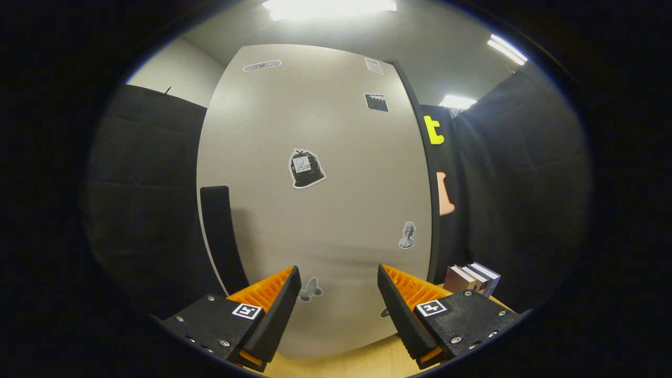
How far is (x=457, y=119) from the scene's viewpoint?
109.2cm

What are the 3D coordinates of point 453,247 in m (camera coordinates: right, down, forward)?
(0.737, 0.384, 0.906)

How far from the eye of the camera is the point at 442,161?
105.8cm

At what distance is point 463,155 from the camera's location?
3.383 ft

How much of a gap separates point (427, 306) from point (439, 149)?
1.318 metres

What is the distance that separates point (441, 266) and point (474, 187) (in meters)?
0.638

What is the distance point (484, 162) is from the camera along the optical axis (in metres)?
0.807

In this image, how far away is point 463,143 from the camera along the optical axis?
1038 millimetres

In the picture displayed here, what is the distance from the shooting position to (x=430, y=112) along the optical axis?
119.7 cm

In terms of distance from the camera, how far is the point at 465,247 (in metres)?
0.885

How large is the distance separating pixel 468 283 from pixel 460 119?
140.3 cm

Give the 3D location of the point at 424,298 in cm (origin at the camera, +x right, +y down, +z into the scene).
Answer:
(5.3, 7.4, 8.0)

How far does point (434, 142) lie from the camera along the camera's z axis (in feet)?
3.631

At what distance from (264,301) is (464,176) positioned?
1321mm

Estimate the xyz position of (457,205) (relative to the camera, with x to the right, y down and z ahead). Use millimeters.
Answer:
(776, 70, 961)

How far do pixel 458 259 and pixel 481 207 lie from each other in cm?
42.3

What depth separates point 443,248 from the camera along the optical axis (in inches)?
35.96

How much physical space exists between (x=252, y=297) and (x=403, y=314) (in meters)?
0.096
